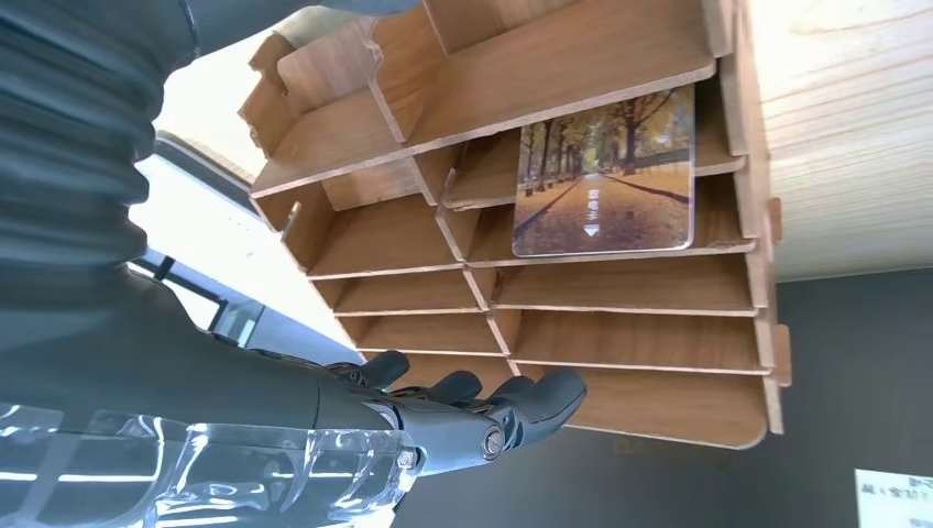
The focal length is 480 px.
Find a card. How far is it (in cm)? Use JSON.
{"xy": [604, 198], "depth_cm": 14.7}
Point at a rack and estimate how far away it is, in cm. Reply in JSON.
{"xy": [461, 50], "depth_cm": 20.1}
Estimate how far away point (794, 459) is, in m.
0.240
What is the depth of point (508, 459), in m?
0.330
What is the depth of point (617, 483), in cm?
27.9
